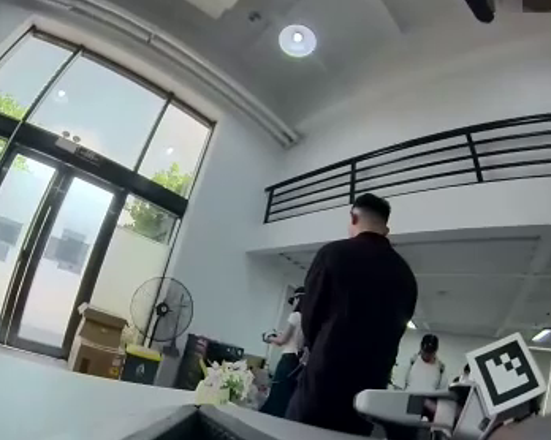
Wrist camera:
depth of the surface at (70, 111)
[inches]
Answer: Roughly 97.3 inches.
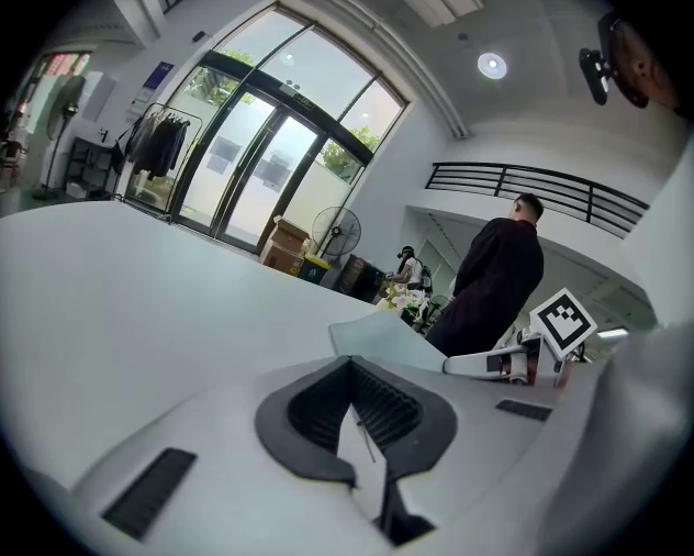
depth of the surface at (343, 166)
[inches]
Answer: Roughly 104.1 inches.
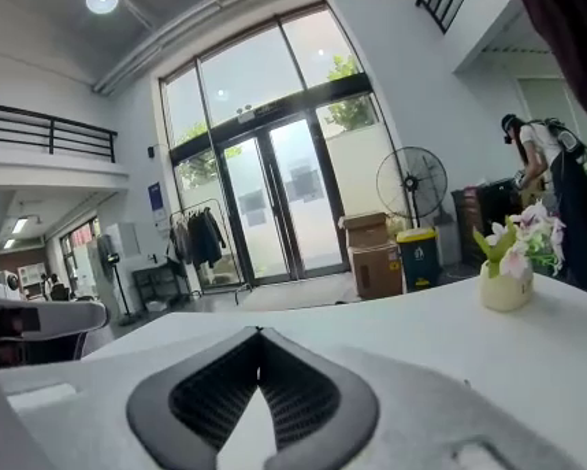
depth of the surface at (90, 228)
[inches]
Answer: Roughly 149.3 inches.
